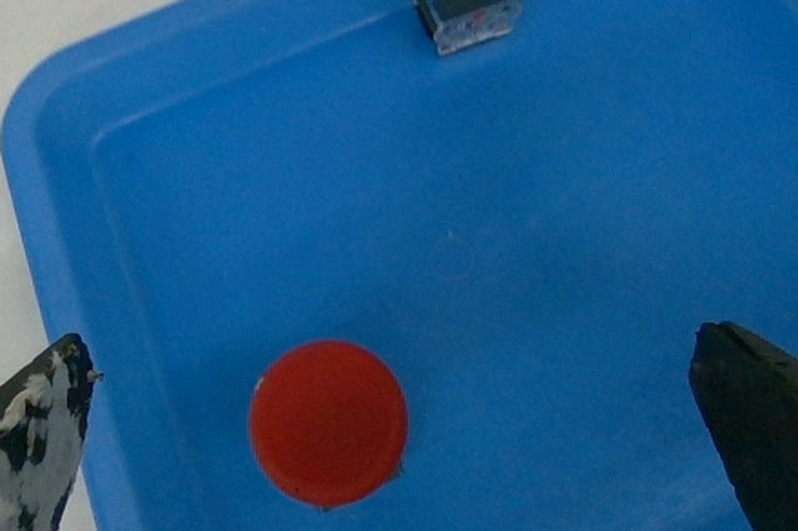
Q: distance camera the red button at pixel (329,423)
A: 17.4 cm
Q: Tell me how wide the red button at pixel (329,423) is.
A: 3.8 cm
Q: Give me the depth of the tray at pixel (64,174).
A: 26.9 cm
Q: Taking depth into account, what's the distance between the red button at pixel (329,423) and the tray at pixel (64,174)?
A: 15.0 cm
